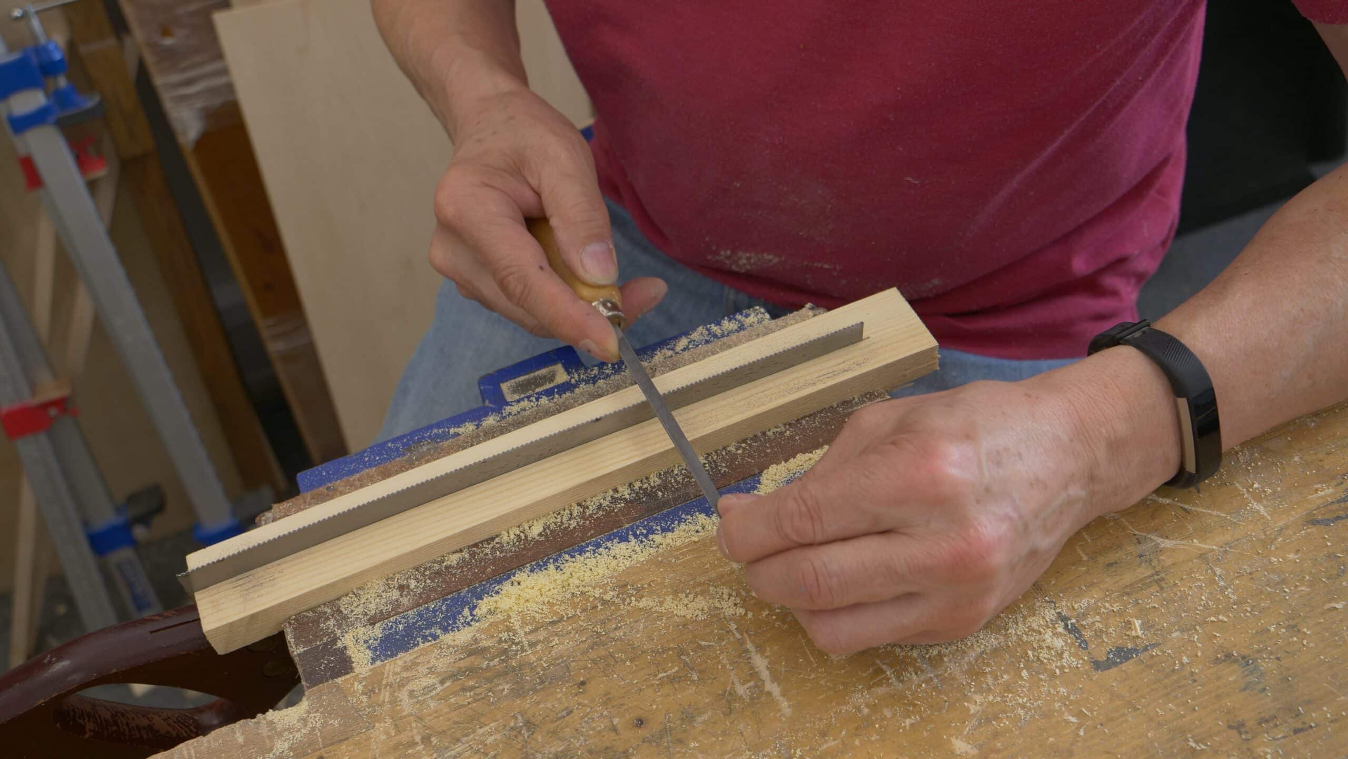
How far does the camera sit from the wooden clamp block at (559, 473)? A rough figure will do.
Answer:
49 cm.
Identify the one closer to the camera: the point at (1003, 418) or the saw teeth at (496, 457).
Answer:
The point at (1003, 418), it seems.
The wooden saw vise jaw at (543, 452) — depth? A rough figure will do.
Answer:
I'd say 49 cm.
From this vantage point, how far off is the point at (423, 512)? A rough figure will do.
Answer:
Looks like 48 cm.
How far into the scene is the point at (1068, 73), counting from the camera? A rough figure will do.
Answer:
52 cm, roughly.
